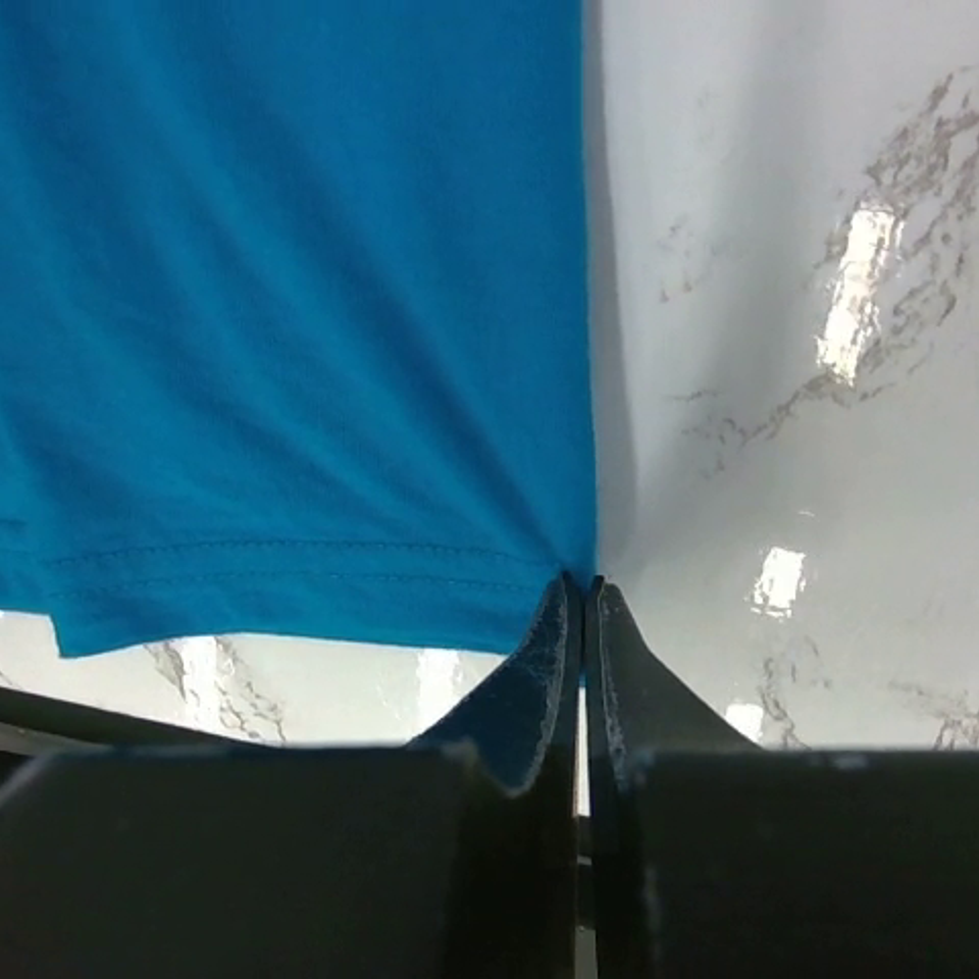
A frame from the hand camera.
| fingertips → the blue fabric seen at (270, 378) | 7.4 centimetres |
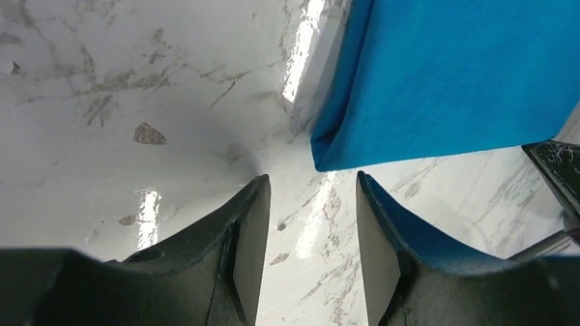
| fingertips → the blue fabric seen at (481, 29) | 10.0 centimetres |
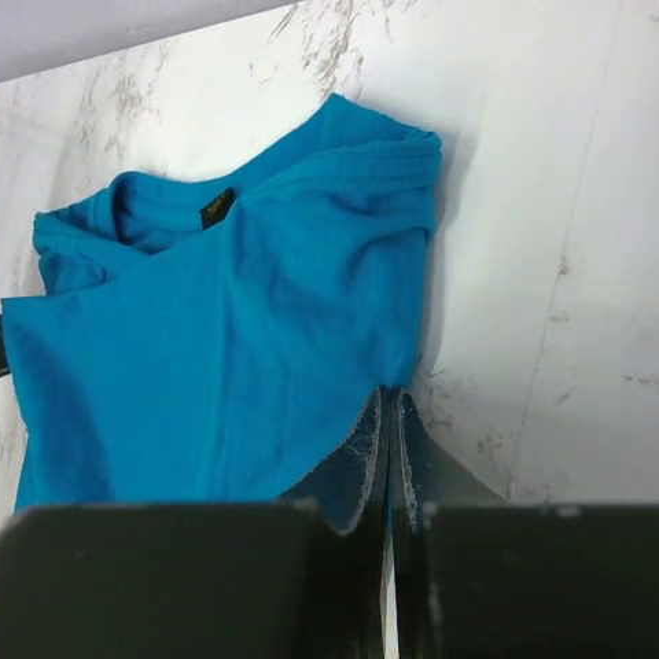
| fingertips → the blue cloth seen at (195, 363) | 9.7 centimetres |
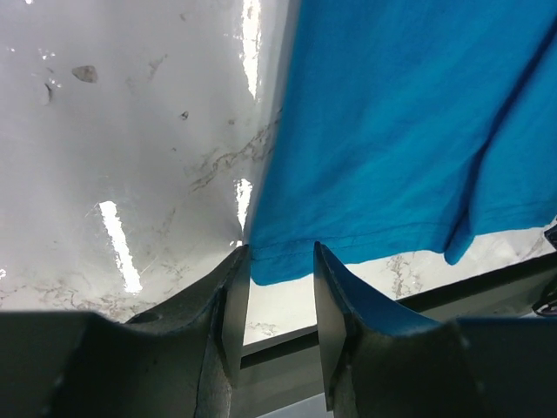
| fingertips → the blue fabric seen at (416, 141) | 7.6 centimetres |
